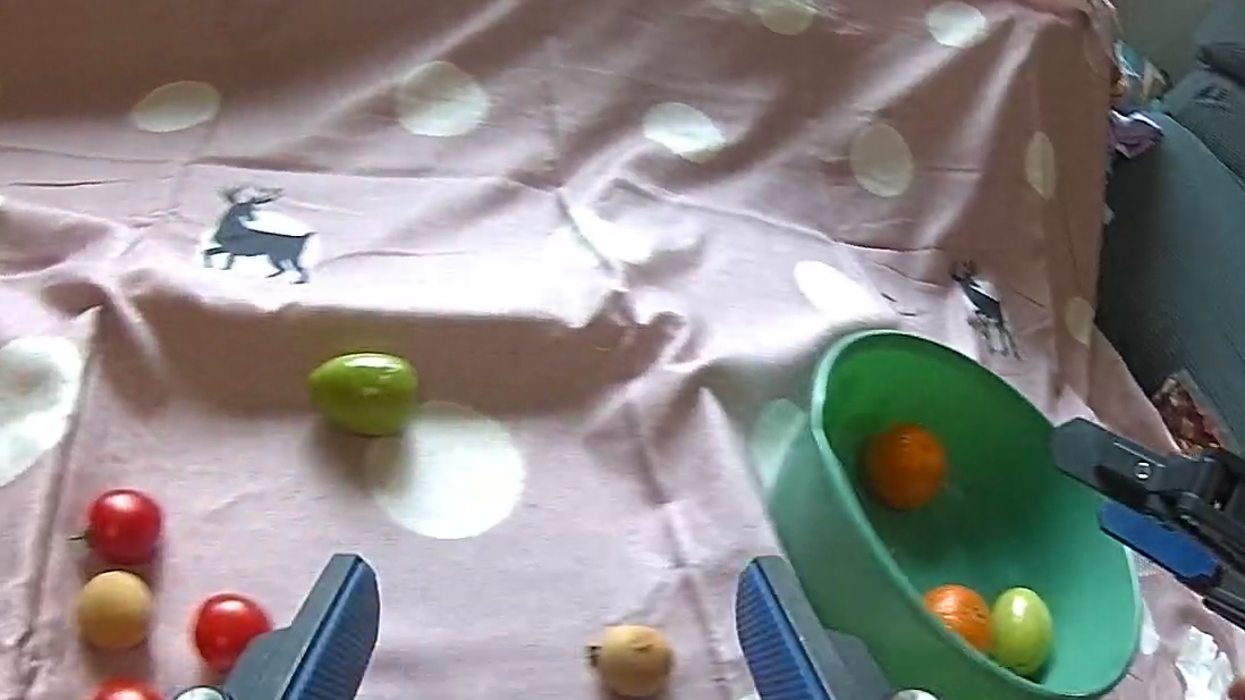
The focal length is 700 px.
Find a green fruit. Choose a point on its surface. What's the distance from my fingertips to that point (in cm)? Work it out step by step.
Where the fingertips would meet: pixel (565, 575), depth: about 13.1 cm
Green fruit: pixel (361, 393), depth: about 27.5 cm
Ahead = object depth - fingertip depth = 27.5 - 13.1 = 14.4 cm
Right of the fingertips: about -8.3 cm
Down from the fingertips: about -3.5 cm
Distance = sqrt(ahead^2 + right^2 + down^2) = sqrt(14.4^2 + (-8.3)^2 + (-3.5)^2) = 17.0 cm
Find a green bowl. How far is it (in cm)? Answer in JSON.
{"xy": [836, 512], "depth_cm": 23.1}
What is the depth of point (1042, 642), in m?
0.27
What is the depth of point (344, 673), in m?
0.10
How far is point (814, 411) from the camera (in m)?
0.26
